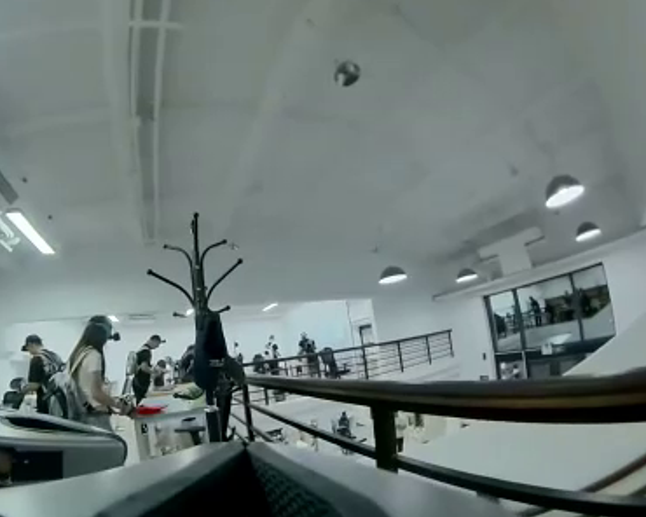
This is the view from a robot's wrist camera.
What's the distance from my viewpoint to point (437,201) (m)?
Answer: Estimated at 5.243 m.
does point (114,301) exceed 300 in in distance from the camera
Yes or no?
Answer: no
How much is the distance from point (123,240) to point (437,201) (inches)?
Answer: Somewhere around 233.6 in.
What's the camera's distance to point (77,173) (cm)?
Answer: Somewhere near 227.4 cm.
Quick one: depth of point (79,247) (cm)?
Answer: 337.7 cm or so.
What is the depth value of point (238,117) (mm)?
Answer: Somewhere near 2759 mm.
